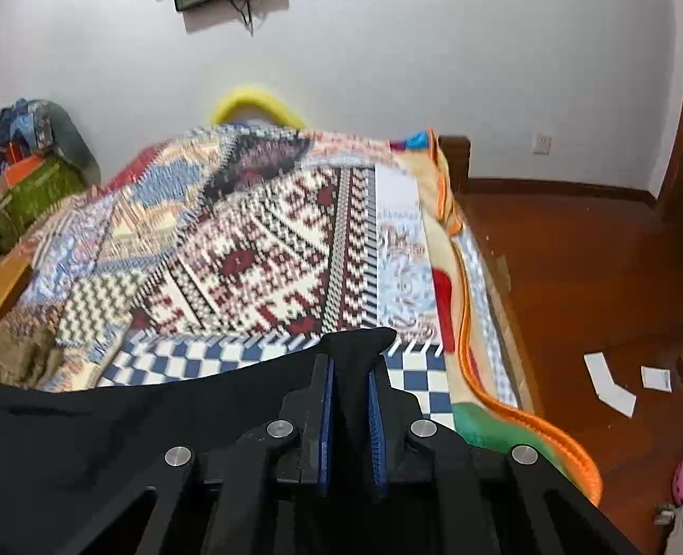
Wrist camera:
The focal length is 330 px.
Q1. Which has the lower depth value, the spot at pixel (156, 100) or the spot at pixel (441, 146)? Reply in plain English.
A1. Looking at the spot at pixel (156, 100) and the spot at pixel (441, 146), what sits nearer the lens is the spot at pixel (441, 146).

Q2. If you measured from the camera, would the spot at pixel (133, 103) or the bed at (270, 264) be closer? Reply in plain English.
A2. Depth-wise, of the spot at pixel (133, 103) and the bed at (270, 264), the nearer is the bed at (270, 264).

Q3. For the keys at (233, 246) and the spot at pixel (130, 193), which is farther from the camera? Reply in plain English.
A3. No keys in view, so I can't say.

